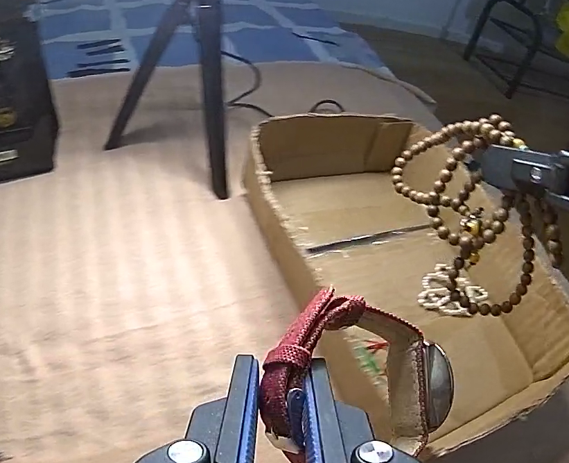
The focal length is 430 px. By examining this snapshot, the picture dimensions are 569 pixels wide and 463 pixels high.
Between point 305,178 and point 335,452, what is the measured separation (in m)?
0.31

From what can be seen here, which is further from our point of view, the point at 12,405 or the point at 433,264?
the point at 433,264

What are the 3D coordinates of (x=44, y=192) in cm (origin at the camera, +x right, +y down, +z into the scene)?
(-19.8, -3.5, 31.4)

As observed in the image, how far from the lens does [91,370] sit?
228 millimetres

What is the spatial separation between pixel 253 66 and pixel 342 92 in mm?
118

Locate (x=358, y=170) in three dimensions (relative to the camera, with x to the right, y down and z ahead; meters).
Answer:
(0.069, -0.058, 0.396)

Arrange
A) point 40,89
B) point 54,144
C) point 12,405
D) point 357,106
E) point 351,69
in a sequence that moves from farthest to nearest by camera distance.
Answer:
point 351,69 → point 357,106 → point 54,144 → point 40,89 → point 12,405

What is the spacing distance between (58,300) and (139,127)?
20.3 centimetres

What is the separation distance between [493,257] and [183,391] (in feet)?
0.84

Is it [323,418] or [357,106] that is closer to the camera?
[323,418]

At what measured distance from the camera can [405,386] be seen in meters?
0.14

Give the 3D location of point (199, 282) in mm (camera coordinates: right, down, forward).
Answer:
(-58, 35, 287)

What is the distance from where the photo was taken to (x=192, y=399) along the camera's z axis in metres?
0.23

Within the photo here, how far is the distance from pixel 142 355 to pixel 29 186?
0.617 ft

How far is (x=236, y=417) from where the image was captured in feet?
0.29

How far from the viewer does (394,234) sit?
349 mm

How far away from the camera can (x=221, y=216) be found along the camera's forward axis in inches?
13.16

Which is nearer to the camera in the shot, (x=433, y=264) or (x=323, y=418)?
(x=323, y=418)

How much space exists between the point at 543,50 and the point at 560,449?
6.097ft

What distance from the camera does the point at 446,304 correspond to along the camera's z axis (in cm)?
31.0

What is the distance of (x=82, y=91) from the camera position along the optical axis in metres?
0.42

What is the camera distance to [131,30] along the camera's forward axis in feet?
1.90

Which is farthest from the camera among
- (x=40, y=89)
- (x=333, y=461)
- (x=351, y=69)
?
(x=351, y=69)
